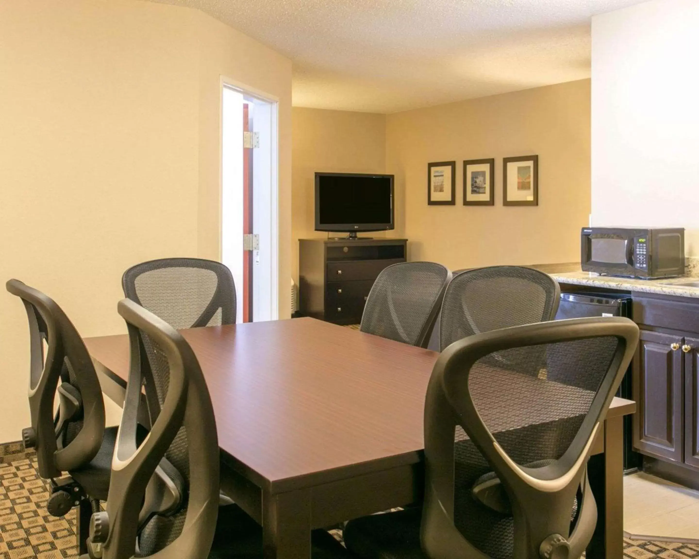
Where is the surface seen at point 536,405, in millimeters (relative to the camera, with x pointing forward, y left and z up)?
(1255, -327, -221)

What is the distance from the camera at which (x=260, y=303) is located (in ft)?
16.6

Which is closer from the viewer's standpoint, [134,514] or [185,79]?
[134,514]

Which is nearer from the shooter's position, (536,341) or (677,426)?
(536,341)

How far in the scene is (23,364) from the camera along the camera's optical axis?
360 centimetres

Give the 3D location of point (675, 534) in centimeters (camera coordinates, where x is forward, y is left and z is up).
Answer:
(264, -120, -94)

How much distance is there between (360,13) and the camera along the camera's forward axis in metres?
4.09

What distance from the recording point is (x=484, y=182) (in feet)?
22.5

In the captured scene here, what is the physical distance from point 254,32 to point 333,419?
3521 mm

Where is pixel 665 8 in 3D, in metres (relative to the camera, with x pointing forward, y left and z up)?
(3.73, -1.65, 1.41)

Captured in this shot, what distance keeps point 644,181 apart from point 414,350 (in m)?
2.23

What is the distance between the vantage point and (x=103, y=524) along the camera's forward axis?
4.31 feet

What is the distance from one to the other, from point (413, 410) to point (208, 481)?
567 millimetres

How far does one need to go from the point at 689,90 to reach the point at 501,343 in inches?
124

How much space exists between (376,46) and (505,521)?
4.06 meters

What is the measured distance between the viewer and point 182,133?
4.00 meters

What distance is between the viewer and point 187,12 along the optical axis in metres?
3.94

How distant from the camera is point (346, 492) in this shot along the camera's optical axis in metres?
1.28

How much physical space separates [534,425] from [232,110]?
408 cm

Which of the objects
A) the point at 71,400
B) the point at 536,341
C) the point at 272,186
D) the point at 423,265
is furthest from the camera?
the point at 272,186

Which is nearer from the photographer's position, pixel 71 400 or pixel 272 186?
pixel 71 400

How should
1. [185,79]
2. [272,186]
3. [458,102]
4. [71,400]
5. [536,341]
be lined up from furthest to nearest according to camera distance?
1. [458,102]
2. [272,186]
3. [185,79]
4. [71,400]
5. [536,341]

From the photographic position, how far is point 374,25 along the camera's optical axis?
432cm
